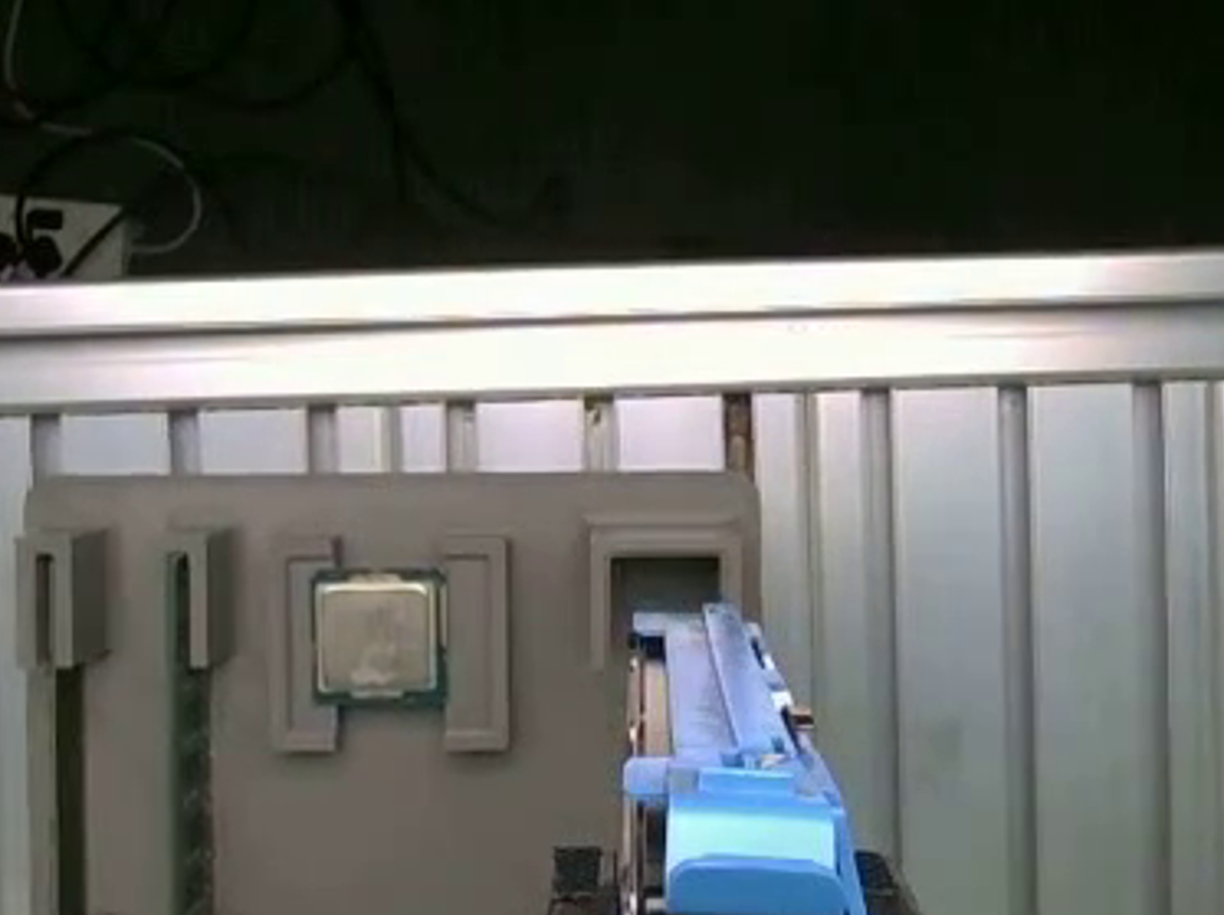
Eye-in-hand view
The breadth of the processor chip located at (375, 618) is about 1.3 inches.
